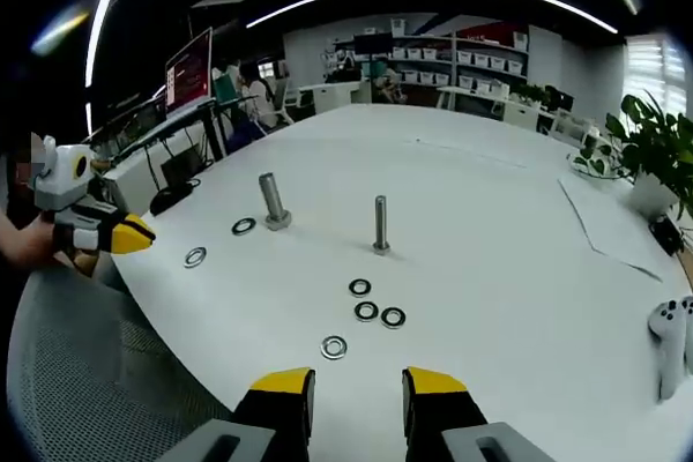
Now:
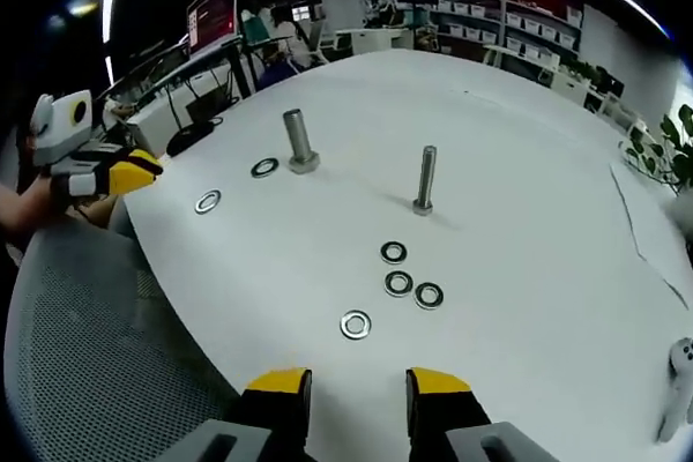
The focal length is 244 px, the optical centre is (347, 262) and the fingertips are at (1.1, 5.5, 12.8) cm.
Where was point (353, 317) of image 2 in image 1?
[331, 342]
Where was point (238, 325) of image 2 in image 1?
[229, 357]
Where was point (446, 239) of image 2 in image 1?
[406, 272]
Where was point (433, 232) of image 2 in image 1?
[394, 268]
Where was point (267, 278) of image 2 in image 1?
[253, 318]
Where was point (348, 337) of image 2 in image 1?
[328, 358]
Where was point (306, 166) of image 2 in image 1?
[280, 223]
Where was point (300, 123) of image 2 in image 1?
[273, 185]
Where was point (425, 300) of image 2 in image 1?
[390, 322]
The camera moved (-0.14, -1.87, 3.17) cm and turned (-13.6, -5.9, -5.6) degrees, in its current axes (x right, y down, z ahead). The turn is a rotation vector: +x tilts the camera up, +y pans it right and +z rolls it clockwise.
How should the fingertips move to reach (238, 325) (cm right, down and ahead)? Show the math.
In image 1: (229, 357)
Lens distortion: too large to triangulate
Estimated depth ≈ 15.9 cm
Right of the camera ≈ -7.9 cm
Down from the camera ≈ 4.5 cm
From the fingertips = (right, down, depth) − fingertips = (-7.9, 4.5, 15.9) − (1.1, 5.5, 12.8) = (-9.0, -1.0, 3.1) cm
Between the fingers? no
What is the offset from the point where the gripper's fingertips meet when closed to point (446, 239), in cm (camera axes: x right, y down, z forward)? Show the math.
In image 1: (406, 272)
Lens distortion: too large to triangulate
Estimated depth ≈ 17.8 cm
Right of the camera ≈ 7.7 cm
Down from the camera ≈ -1.8 cm
From the fingertips = (right, down, depth) − fingertips = (7.7, -1.8, 17.8) − (1.1, 5.5, 12.8) = (6.6, -7.3, 5.0) cm
Between the fingers? no
